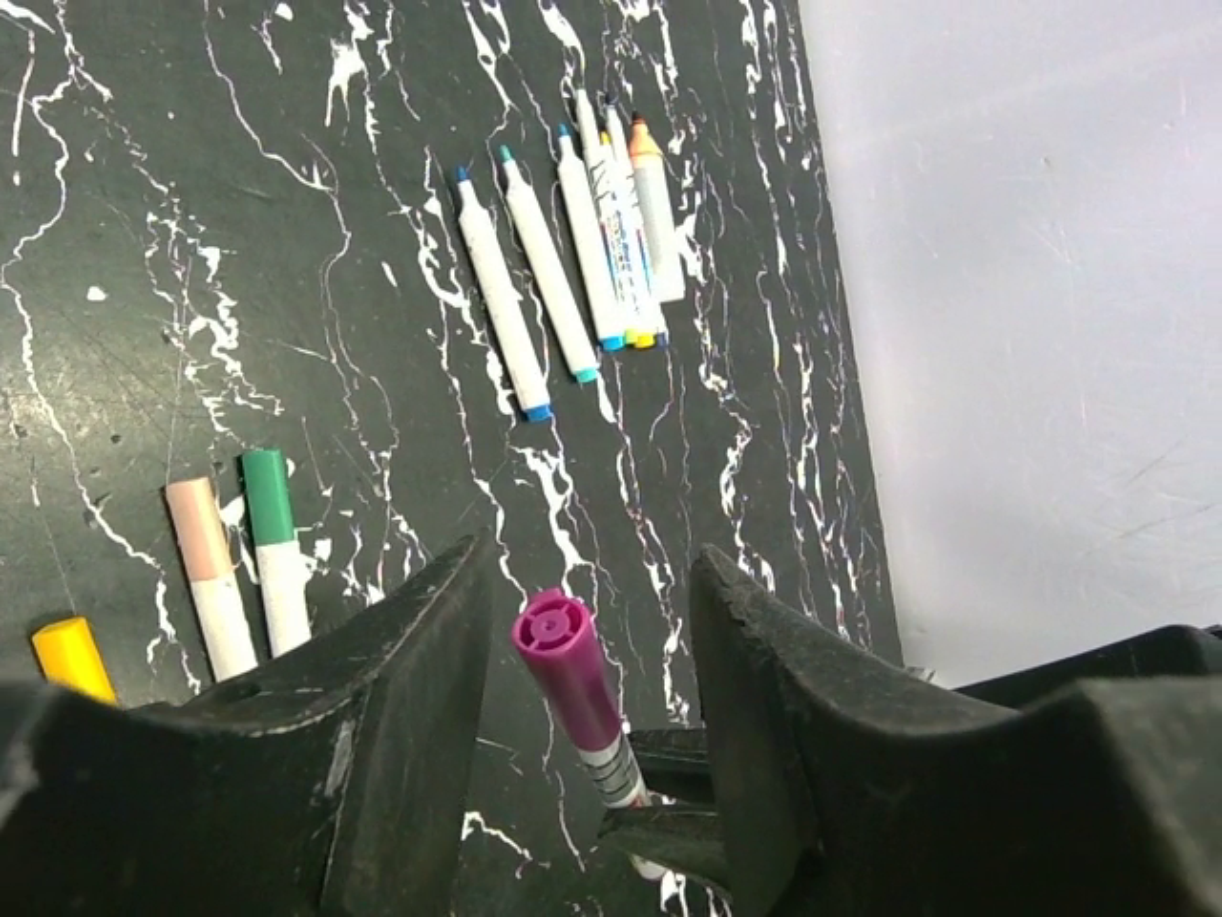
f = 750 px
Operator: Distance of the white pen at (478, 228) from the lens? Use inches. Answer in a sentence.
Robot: From the viewpoint of this photo, the white pen at (478, 228) is 12.4 in away.
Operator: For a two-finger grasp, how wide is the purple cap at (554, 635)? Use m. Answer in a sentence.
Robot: To grasp the purple cap at (554, 635), the gripper must open about 0.011 m.
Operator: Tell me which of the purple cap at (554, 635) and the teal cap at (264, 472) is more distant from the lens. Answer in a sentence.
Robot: As for the purple cap at (554, 635) and the teal cap at (264, 472), the farther away is the teal cap.
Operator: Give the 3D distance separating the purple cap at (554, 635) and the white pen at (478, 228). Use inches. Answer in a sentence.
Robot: The purple cap at (554, 635) and the white pen at (478, 228) are 9.5 in apart.
